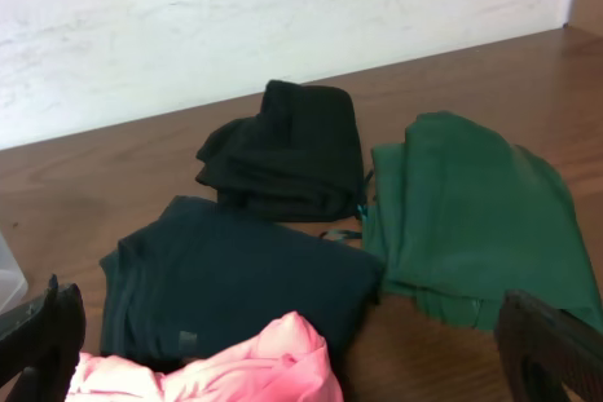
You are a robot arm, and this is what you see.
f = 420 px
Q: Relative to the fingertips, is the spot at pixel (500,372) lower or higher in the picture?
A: Lower.
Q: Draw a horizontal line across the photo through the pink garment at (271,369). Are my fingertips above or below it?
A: Above.
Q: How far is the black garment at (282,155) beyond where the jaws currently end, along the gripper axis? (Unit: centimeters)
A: 25.7 cm.
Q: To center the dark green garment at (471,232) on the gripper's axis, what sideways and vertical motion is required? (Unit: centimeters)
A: Right 11.4 cm / down 7.4 cm.
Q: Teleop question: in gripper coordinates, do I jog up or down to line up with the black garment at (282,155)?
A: Down.
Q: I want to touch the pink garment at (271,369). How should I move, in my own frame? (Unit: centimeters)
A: Left 0.9 cm / down 10.5 cm / forward 7.4 cm.
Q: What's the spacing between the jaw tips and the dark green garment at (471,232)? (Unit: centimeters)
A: 20.3 cm.
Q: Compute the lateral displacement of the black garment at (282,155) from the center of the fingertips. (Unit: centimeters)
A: Left 0.7 cm.
